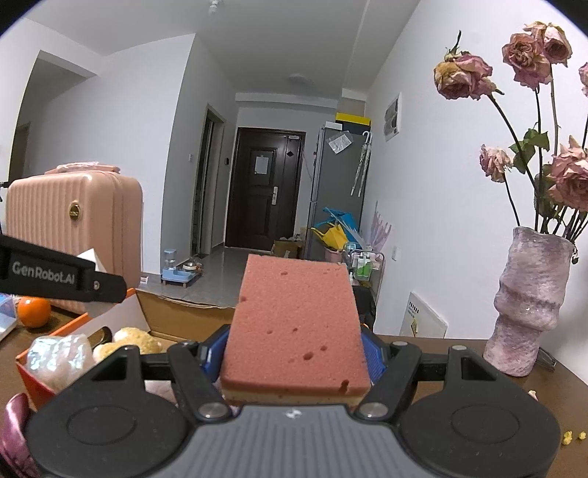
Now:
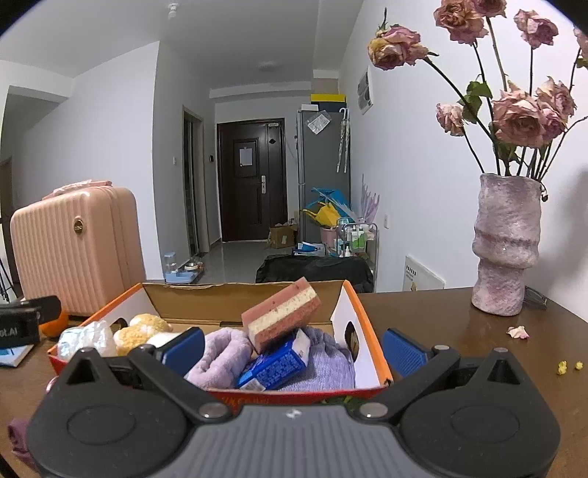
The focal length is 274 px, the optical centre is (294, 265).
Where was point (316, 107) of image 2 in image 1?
[340, 126]
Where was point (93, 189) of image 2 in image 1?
[97, 174]
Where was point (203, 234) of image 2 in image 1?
[206, 235]
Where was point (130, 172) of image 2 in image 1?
[144, 161]
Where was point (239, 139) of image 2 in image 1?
[258, 147]
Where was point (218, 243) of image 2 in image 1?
[220, 247]
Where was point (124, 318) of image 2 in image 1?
[109, 327]
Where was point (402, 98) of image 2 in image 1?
[430, 130]
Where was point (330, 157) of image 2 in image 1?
[347, 179]
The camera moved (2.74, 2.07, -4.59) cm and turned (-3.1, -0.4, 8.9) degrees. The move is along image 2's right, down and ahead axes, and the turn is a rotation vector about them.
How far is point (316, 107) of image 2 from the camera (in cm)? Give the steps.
In image 1: (340, 126)
Lens distortion: too large to triangulate
Estimated depth ≈ 258.0 cm
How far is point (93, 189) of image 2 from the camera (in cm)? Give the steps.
In image 1: (97, 174)
Lens distortion: too large to triangulate
Estimated depth ≈ 34.6 cm
